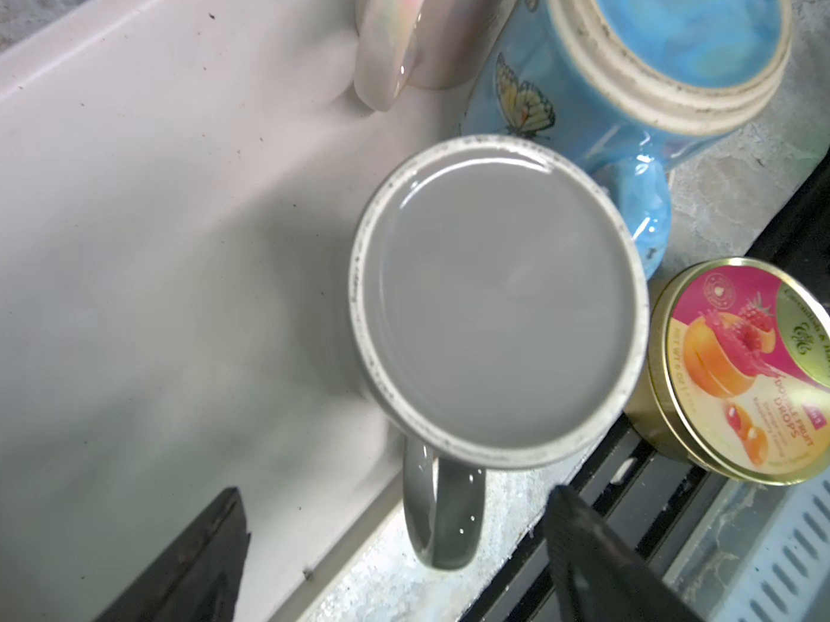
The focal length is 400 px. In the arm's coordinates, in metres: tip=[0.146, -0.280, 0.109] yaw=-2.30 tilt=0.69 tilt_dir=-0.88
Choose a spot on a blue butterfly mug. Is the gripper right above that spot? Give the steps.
Blue butterfly mug: pixel (683, 21)
Going straight down, the gripper lands at: (362, 438)
Gap right in the image ≈ 0.087 m
Gap up in the image ≈ 0.125 m
Image right, in the arm's axes = (cos(yaw), sin(yaw)) = (cos(-2.30), sin(-2.30)) = (-0.666, -0.746)
Image up, in the arm's axes = (-sin(yaw), cos(yaw)) = (0.746, -0.666)
Move = gap right * image right + gap up * image up = 0.087 * (-0.666, -0.746) + 0.125 * (0.746, -0.666) = (0.035, -0.148) m
Goal = tip + move = (0.146, -0.280) + (0.035, -0.148) = (0.181, -0.428) m
Distance to move = sqrt(0.035^2 + (-0.148)^2) = 0.152 m
Lined up (within 0.02 m)? 0.152 >= 0.02, so no
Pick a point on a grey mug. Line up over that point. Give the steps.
Grey mug: pixel (499, 305)
Going straight down, the gripper lands at: (362, 438)
Gap right in the image ≈ 0.024 m
Gap up in the image ≈ 0.043 m
Image right, in the arm's axes = (cos(yaw), sin(yaw)) = (cos(-2.30), sin(-2.30)) = (-0.666, -0.746)
Image up, in the arm's axes = (-sin(yaw), cos(yaw)) = (0.746, -0.666)
Move = gap right * image right + gap up * image up = 0.024 * (-0.666, -0.746) + 0.043 * (0.746, -0.666) = (0.016, -0.047) m
Goal = tip + move = (0.146, -0.280) + (0.016, -0.047) = (0.162, -0.327) m
Distance to move = sqrt(0.016^2 + (-0.047)^2) = 0.050 m
Already lined up (within 0.02 m)? 0.050 >= 0.02, so no
